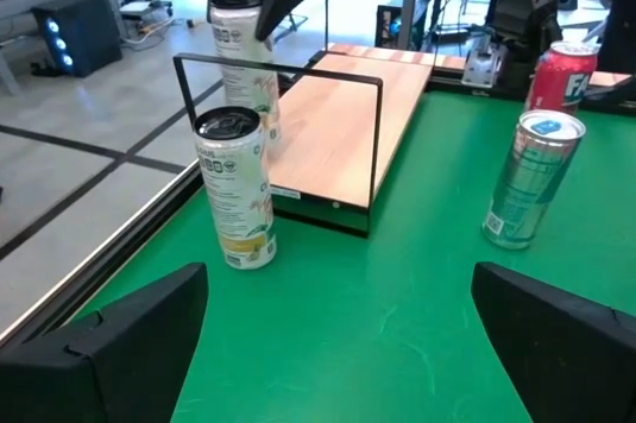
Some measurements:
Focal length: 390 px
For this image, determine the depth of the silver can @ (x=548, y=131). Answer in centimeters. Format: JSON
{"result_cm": 33.0}
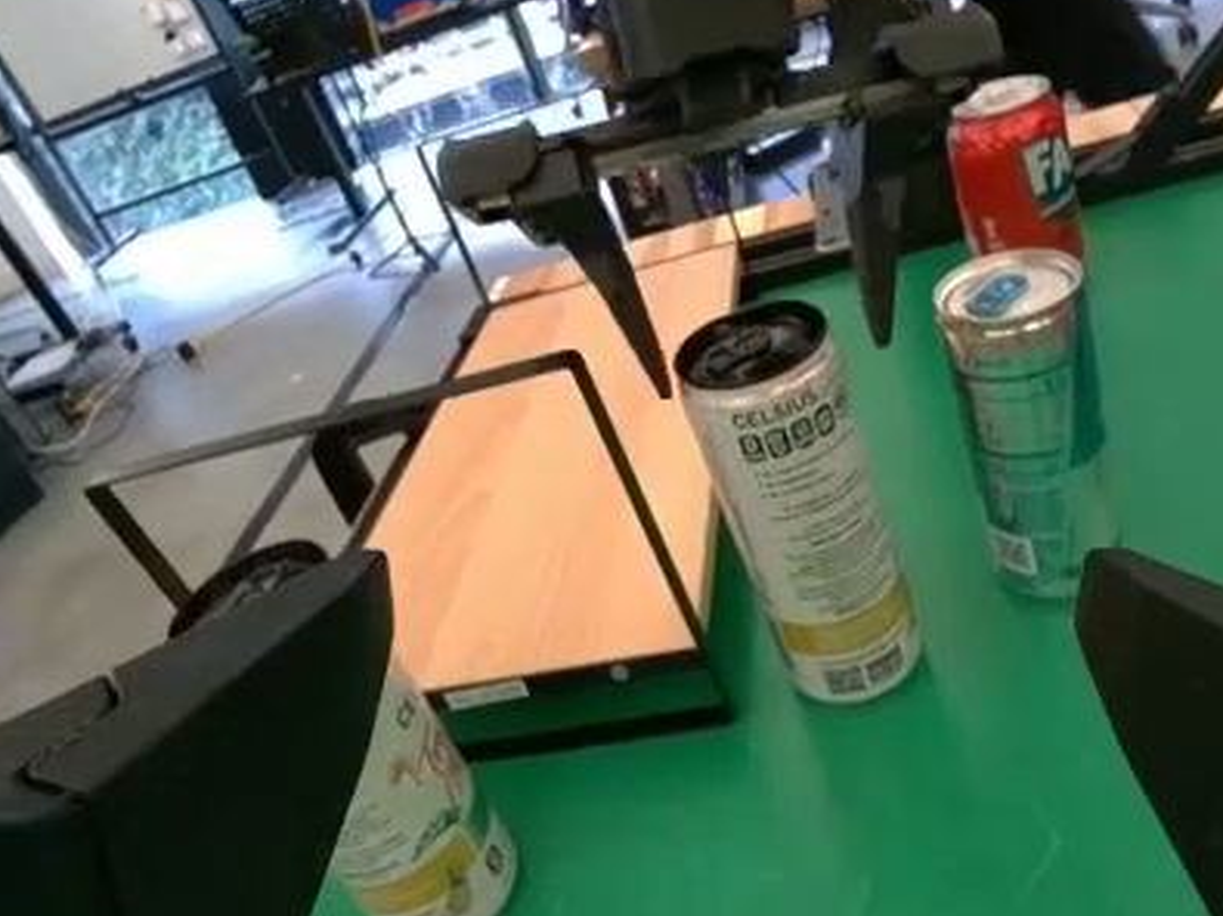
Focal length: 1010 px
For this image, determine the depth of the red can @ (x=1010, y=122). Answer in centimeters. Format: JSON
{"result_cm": 53.8}
